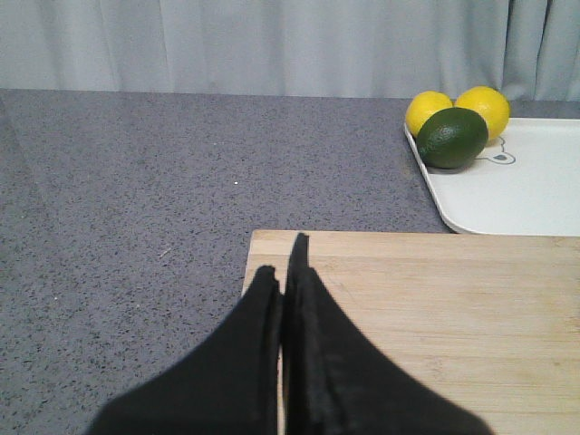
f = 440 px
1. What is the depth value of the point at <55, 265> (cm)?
about 38.2 cm
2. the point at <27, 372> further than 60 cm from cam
nope
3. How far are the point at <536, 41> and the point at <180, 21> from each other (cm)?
about 53.1 cm
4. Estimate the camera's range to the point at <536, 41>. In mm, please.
about 665 mm
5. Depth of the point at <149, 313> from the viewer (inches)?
about 13.3 in
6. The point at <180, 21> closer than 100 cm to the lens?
yep
